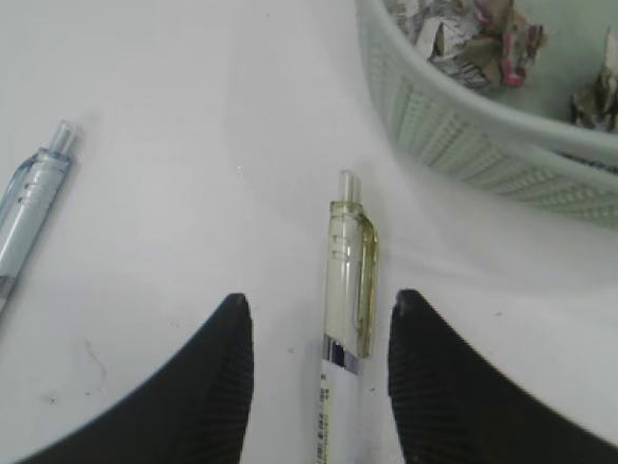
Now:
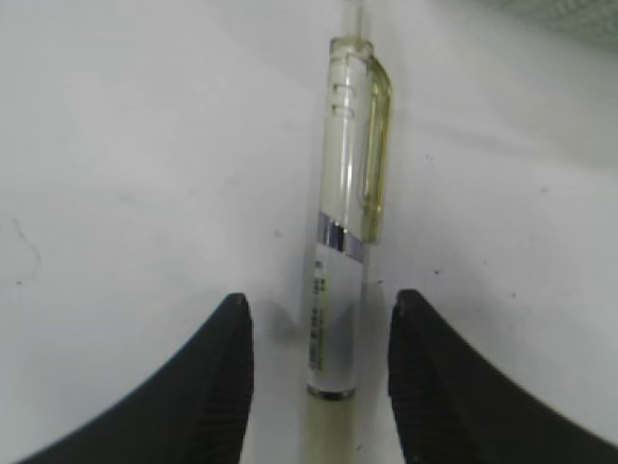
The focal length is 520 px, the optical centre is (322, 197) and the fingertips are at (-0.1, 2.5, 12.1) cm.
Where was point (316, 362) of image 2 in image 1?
[322, 459]
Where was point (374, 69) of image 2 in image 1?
[363, 223]
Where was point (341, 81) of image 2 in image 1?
[339, 233]
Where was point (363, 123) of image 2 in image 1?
[356, 264]
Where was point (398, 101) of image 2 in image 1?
[383, 245]
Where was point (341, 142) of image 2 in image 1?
[339, 279]
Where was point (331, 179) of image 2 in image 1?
[332, 308]
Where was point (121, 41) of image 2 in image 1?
[175, 195]
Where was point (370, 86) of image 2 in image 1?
[360, 236]
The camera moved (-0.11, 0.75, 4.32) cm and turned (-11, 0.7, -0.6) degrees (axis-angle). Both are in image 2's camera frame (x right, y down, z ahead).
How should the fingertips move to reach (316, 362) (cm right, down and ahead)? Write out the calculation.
Match in image 1: (322, 459)
Lens distortion: small, but there's too little parallax to triangulate reliably
Depth by eye ~ 12.2 cm
Right of the camera = (x - centre x) * depth / focal length = (316 - 322) * 12.2 / 520 = -0.1 cm
Down from the camera = (y - centre y) * depth / focal length = (362 - 197) * 12.2 / 520 = 3.9 cm
Offset = (right, down, depth) - fingertips = (-0.1, 3.9, 12.2) - (-0.1, 2.5, 12.1) = (0.0, 1.4, 0.1) cm
Would closing now pinch that exact spot? maybe
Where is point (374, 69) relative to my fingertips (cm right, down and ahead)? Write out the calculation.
Match in image 1: (363, 223)
Lens distortion: small
Without the rotation = (363, 223) rotated by (11, -0.7, 0.6) degrees = (357, 123)
Disparity in y = 123 - 69 = 54 px
Pixels from centre = 123 - 197 = -74 px
Depth = (focal length * move down - pixels from centre * move ahead) / disparity = (520 * 0.75 - (-74) * 4.32) / 54 = (390 - (-319.68)) / 54 = 709.68 / 54 = 13.1 cm
Right of the camera = (x - centre x) * depth / focal length = (374 - 322) * 13.1 / 520 = 1.3 cm
Down from the camera = (y - centre y) * depth / focal length = (69 - 197) * 13.1 / 520 = -3.2 cm
Offset = (right, down, depth) - fingertips = (1.3, -3.2, 13.1) - (-0.1, 2.5, 12.1) = (1.4, -5.7, 1.0) cm
Would closing now pinch that exact spot? no
